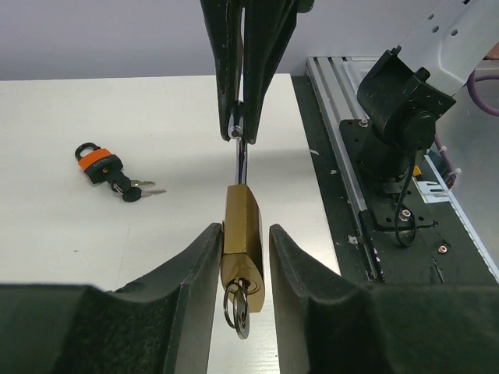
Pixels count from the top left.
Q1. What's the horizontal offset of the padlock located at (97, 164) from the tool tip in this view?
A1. left by 196 mm

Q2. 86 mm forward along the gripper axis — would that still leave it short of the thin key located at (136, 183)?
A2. yes

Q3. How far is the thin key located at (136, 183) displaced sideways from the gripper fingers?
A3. left by 148 mm

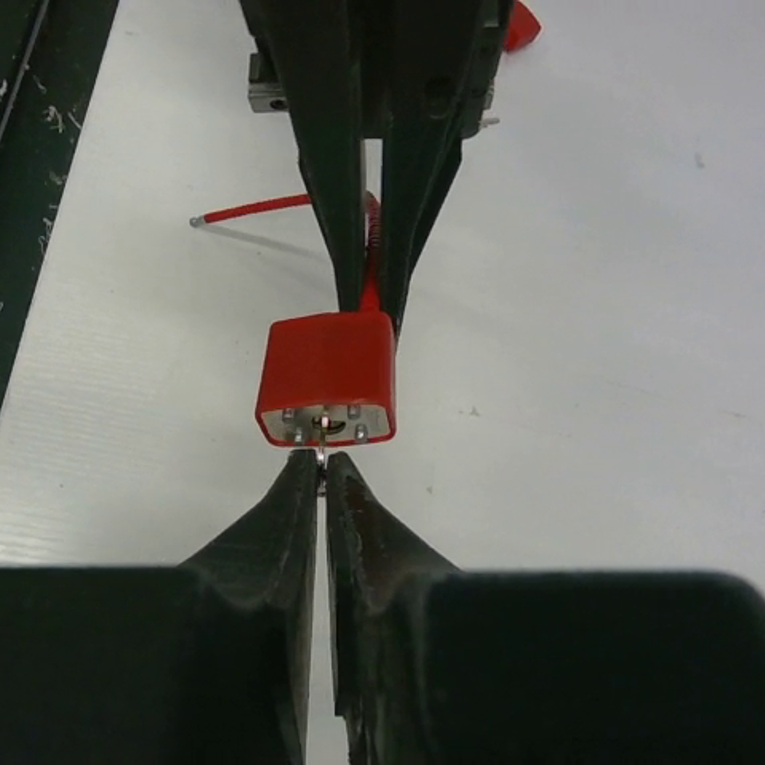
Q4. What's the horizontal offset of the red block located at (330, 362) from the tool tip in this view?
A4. right by 2 mm

